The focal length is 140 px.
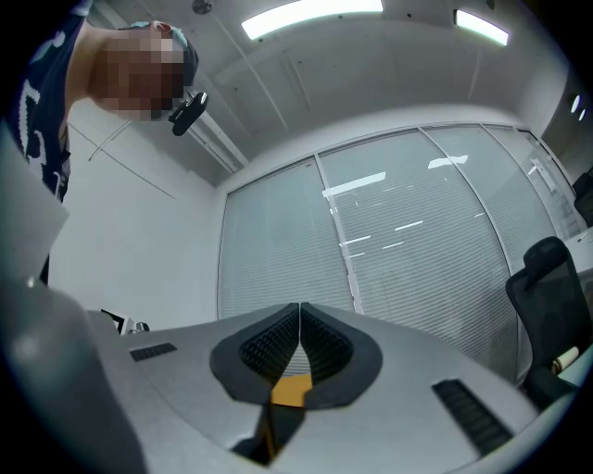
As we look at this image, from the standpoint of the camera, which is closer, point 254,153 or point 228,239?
point 228,239

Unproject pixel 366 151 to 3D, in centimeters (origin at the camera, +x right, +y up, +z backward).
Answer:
(58.3, 72.7, -103.4)

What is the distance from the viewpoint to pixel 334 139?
1.210 meters

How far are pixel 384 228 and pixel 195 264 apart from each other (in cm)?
157.3

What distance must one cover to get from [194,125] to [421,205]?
6.825ft

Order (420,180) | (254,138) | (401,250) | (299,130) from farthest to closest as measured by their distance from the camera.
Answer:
(254,138), (299,130), (420,180), (401,250)

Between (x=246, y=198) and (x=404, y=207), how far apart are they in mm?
1367

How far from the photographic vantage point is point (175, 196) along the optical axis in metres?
1.110

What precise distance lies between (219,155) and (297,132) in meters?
0.964

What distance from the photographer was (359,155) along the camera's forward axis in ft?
3.421

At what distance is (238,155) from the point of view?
1.439m

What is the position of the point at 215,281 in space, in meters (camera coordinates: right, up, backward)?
(-0.728, -0.407, -1.089)

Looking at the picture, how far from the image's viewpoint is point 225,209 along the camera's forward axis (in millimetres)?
1418

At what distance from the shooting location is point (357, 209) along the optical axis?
34.91 inches

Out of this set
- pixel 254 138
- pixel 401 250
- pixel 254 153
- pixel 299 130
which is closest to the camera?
pixel 401 250

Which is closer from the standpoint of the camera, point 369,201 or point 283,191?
point 369,201

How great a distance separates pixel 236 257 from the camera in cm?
112.2

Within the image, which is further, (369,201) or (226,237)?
(226,237)

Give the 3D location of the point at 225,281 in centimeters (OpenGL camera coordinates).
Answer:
(-62.0, -39.4, -107.9)

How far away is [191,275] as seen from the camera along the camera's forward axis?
106.6 centimetres

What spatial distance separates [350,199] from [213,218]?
1412mm

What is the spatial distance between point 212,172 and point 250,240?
1324 millimetres

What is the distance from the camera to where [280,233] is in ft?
3.437
